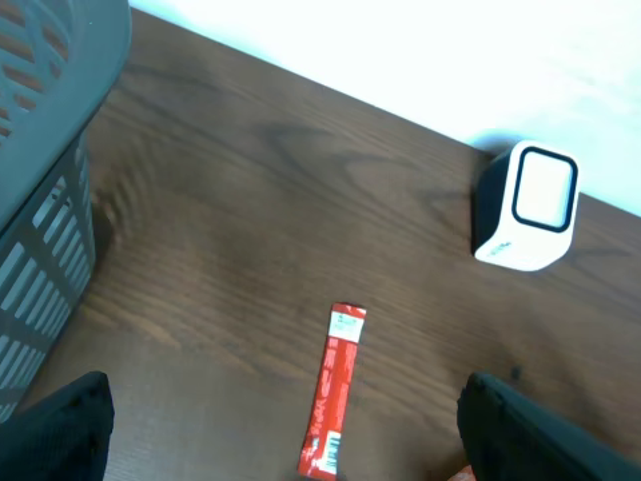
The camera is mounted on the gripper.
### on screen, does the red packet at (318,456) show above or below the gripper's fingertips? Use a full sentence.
In the camera image, the red packet at (318,456) is below the gripper's fingertips.

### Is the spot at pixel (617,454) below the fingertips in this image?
Yes.

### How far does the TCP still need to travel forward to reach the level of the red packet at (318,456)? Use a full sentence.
For the fingertips to be even with the red packet at (318,456), the arm must advance 0.187m.

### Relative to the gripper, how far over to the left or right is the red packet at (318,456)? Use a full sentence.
To line the gripper up with the red packet at (318,456), it needs to move 0.030m right.

